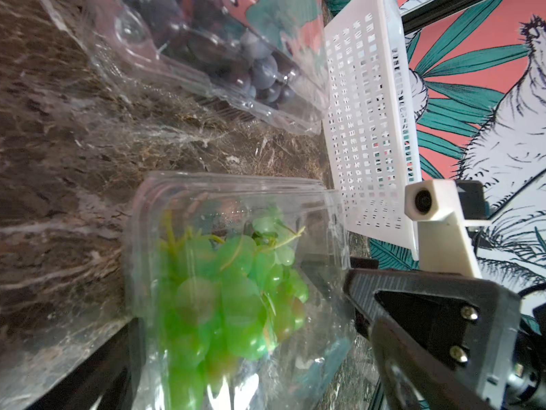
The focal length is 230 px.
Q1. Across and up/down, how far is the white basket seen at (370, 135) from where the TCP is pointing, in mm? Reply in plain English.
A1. In the wrist camera view, aligning the jaws with the white basket seen at (370, 135) takes a move of 146 millimetres to the right and 22 millimetres up.

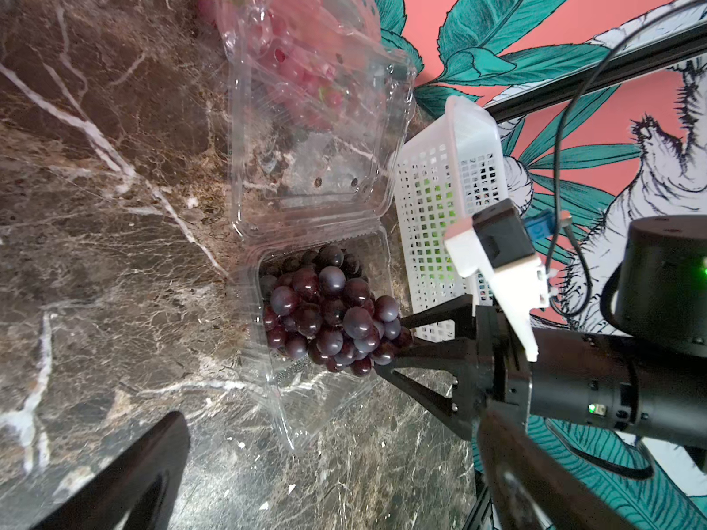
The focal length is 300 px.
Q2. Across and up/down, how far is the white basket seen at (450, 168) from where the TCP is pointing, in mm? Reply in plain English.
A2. In the wrist camera view, aligning the jaws with the white basket seen at (450, 168) takes a move of 139 millimetres to the right and 19 millimetres up.

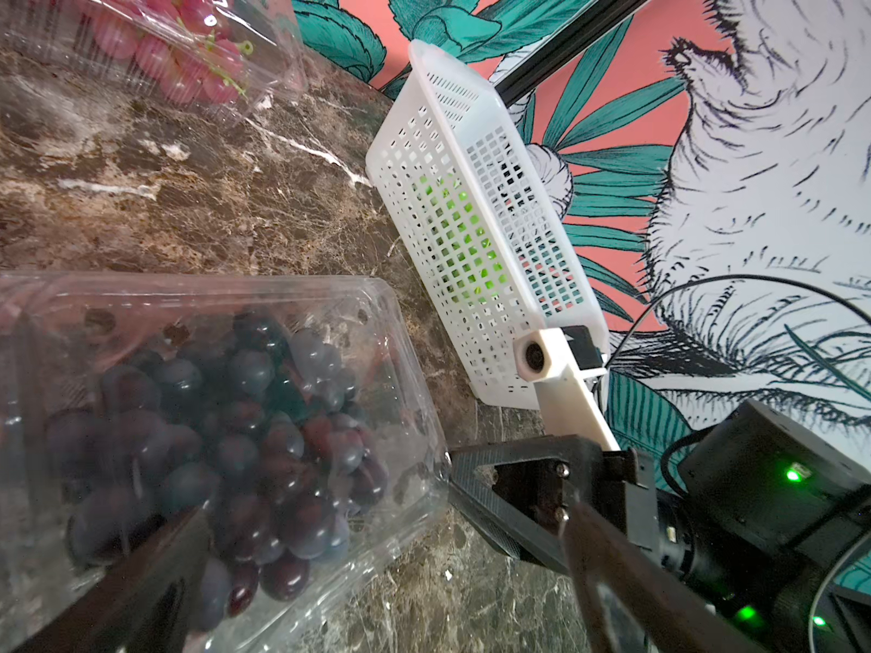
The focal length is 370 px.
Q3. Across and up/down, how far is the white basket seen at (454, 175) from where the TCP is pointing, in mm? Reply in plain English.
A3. In the wrist camera view, aligning the jaws with the white basket seen at (454, 175) takes a move of 59 millimetres to the right and 49 millimetres up.

